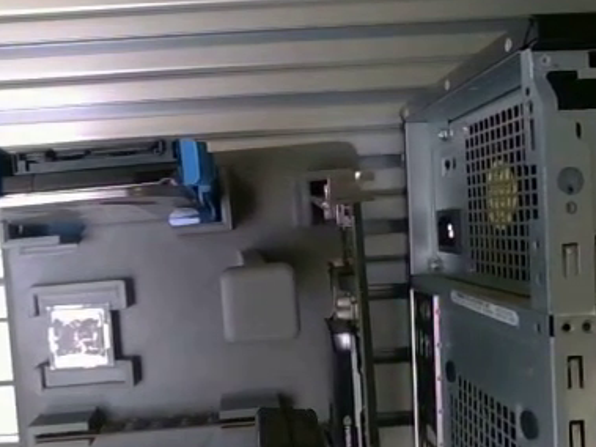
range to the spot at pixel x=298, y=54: 15 in
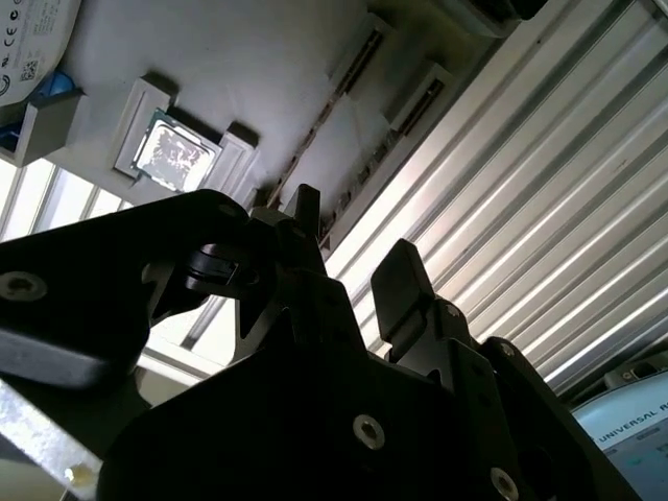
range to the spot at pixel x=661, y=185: 10 in
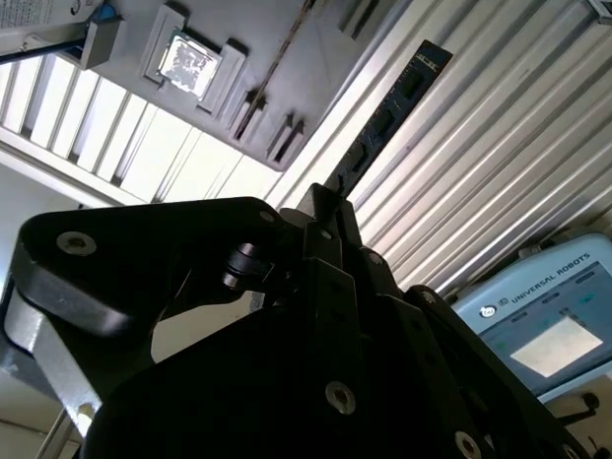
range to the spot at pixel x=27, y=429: 80 in
